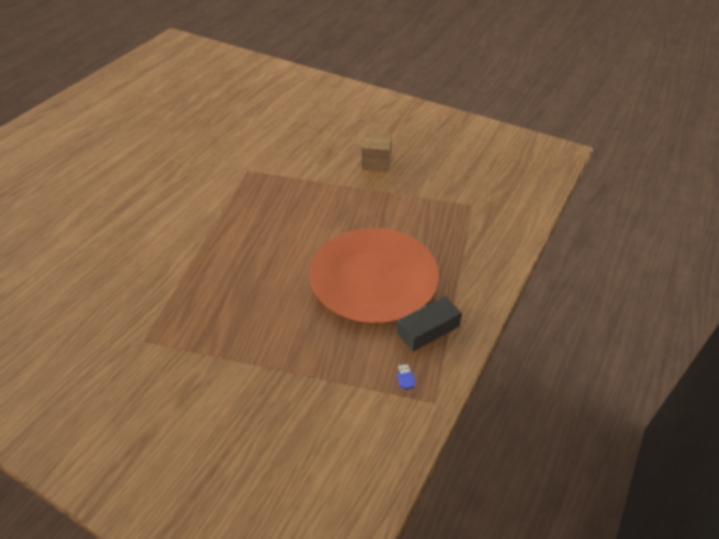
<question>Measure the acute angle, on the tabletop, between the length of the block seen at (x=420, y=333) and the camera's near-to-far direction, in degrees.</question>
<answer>58 deg</answer>
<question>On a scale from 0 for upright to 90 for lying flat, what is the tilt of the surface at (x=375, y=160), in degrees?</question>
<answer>0 deg</answer>
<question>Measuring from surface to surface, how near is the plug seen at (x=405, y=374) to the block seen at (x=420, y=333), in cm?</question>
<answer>2.2 cm</answer>
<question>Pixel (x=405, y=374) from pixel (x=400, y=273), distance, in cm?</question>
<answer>16.8 cm</answer>
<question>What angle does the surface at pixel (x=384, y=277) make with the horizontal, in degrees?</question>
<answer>0 deg</answer>
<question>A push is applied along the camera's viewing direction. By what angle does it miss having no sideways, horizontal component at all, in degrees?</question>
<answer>43 deg</answer>
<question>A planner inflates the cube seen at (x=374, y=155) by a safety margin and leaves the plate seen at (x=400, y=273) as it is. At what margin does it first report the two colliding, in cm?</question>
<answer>15.5 cm</answer>
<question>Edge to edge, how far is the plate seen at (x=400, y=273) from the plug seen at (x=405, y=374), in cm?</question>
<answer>6.2 cm</answer>
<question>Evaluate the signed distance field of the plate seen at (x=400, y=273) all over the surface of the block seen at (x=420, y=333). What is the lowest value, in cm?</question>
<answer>0.6 cm</answer>
